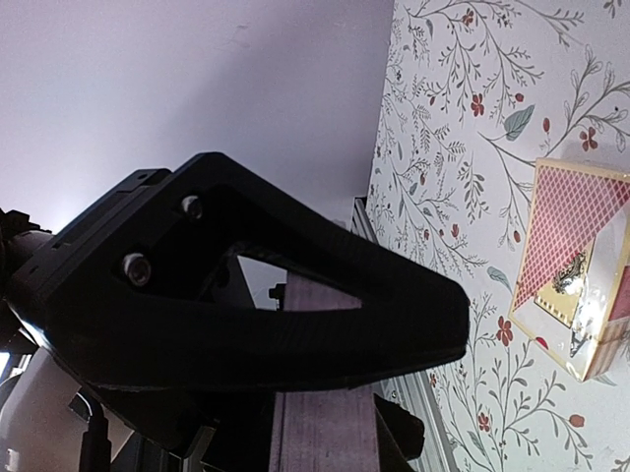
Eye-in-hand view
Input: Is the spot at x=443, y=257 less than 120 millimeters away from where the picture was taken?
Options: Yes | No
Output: No
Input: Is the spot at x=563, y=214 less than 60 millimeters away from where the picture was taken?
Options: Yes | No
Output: No
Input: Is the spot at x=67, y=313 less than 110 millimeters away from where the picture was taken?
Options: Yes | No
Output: Yes
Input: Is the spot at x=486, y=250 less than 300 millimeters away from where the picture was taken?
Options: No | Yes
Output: Yes
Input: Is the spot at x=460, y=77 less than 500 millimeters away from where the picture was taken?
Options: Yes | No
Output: Yes
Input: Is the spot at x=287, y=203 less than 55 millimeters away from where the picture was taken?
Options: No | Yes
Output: No
